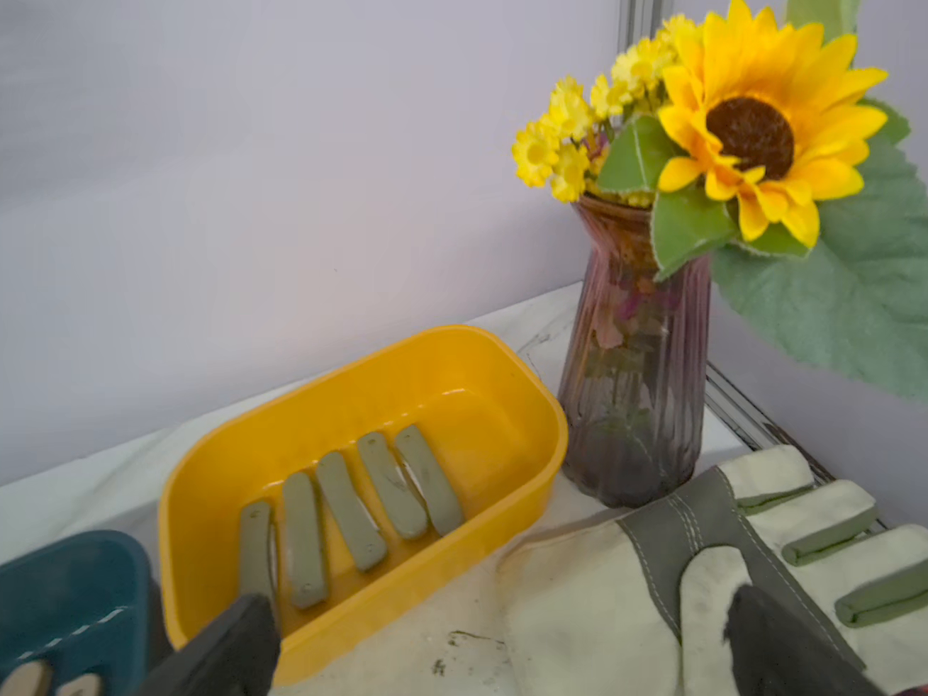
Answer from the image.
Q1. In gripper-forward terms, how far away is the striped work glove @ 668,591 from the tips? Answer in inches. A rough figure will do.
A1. 5 in

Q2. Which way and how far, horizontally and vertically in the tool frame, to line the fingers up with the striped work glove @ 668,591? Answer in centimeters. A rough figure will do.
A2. 10 cm right, 16 cm down

